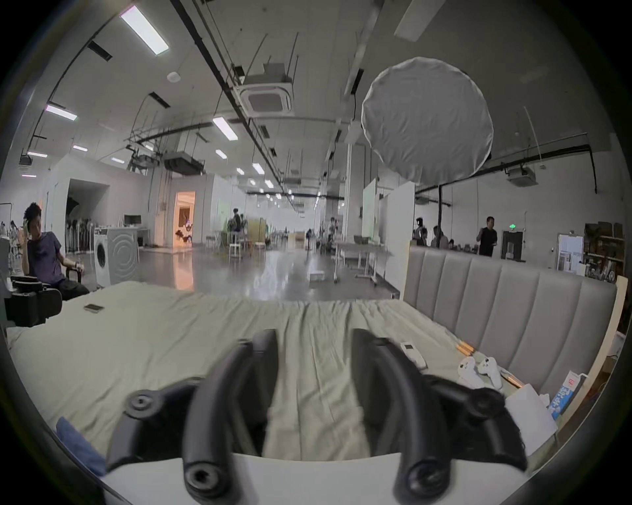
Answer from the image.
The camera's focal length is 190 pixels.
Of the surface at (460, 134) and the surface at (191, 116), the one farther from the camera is the surface at (191, 116).
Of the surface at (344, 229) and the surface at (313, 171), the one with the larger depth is the surface at (313, 171).
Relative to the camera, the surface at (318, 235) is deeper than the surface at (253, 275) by 3.67 m.
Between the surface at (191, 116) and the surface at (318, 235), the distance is 6.52 m.
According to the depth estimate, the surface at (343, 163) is 6.88 m from the camera.
